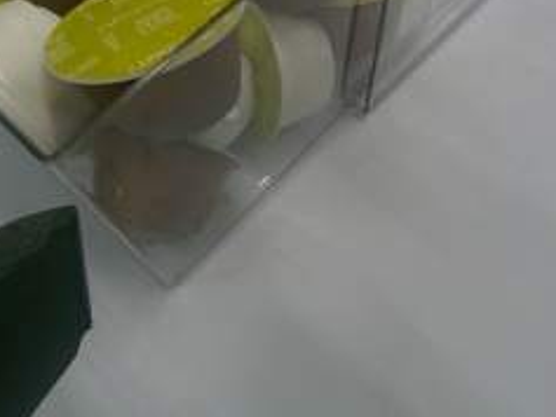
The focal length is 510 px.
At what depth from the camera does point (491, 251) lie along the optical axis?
192 mm

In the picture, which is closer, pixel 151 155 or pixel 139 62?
pixel 139 62

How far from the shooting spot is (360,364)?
175mm

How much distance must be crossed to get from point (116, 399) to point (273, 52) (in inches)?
5.00

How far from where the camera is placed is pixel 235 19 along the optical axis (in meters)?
0.121

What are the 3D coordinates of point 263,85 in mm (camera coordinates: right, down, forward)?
(-5, -44, 179)

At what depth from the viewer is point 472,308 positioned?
18.2cm

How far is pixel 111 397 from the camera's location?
17.3cm

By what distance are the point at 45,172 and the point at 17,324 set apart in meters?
0.162

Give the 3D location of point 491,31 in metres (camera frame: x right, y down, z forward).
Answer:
(0.104, -0.086, 0.242)

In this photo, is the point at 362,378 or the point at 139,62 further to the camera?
the point at 362,378

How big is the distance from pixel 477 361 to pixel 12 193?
190 mm

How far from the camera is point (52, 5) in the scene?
0.508 ft

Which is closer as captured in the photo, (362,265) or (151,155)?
(151,155)

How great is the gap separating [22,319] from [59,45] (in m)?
0.084

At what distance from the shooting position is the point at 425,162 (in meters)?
0.210

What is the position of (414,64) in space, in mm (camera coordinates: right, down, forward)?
(63, -67, 234)

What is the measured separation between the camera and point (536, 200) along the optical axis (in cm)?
20.1

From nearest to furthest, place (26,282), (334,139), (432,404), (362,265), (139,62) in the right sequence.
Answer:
(26,282) → (139,62) → (432,404) → (362,265) → (334,139)

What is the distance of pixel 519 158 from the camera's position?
20.9 centimetres

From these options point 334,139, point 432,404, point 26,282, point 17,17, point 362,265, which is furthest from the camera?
point 334,139

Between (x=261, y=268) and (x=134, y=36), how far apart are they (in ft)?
0.324

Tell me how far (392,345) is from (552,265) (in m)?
0.069
